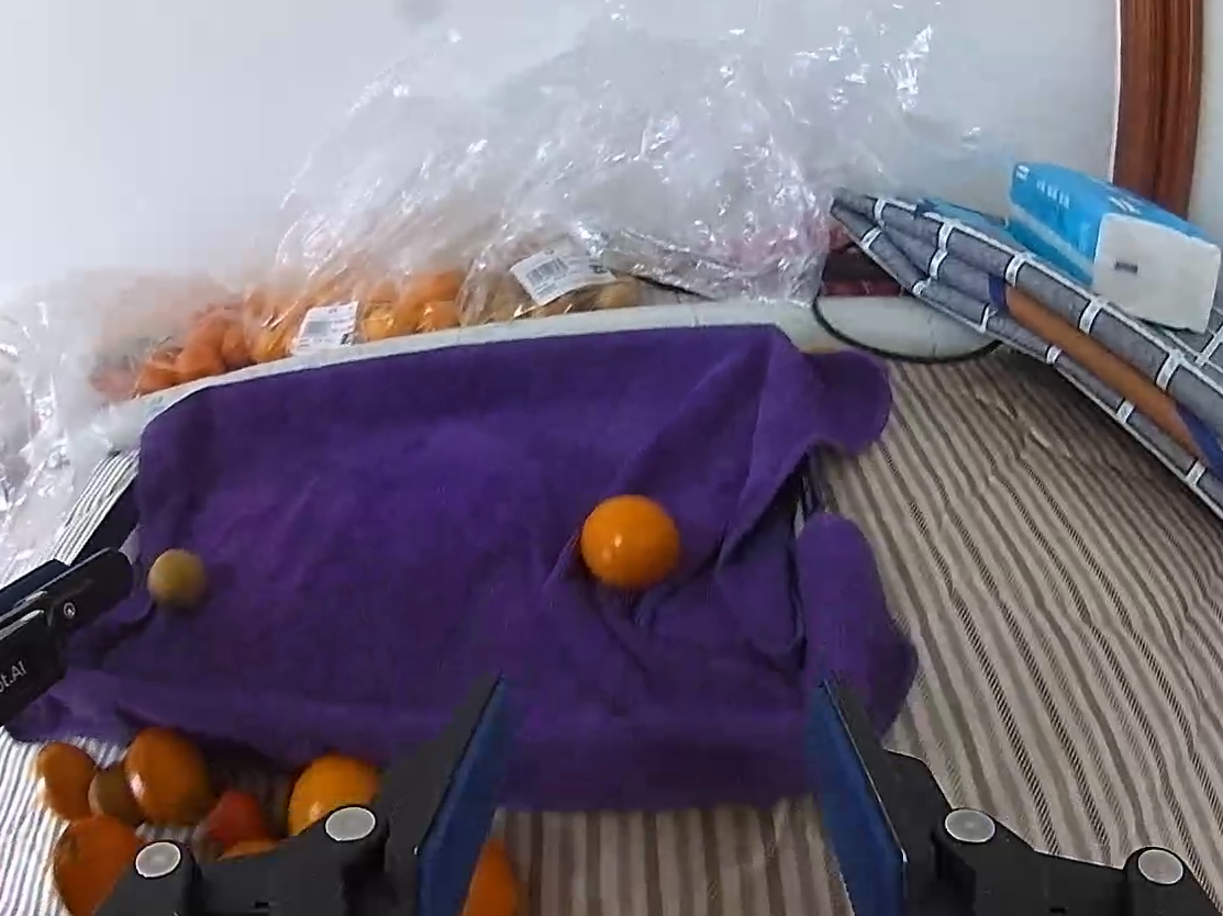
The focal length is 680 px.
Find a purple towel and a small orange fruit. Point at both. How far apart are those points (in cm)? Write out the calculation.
Purple towel: pixel (380, 520), depth ≈ 27.3 cm
Small orange fruit: pixel (631, 544), depth ≈ 21.9 cm
Offset in the image plane ≈ 11.1 cm
Depth offset = 27.3 − 21.9 = 5.4 cm
Straight-line distance = √(offset in the image plane² + depth offset²) = √(11.1² + 5.4²) = 12.3 cm
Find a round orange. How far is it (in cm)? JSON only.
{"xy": [166, 772], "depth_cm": 16.3}
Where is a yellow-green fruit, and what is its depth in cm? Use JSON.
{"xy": [179, 573], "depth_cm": 23.5}
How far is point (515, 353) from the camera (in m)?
0.316
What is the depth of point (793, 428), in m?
0.243
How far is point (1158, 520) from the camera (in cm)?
23.5
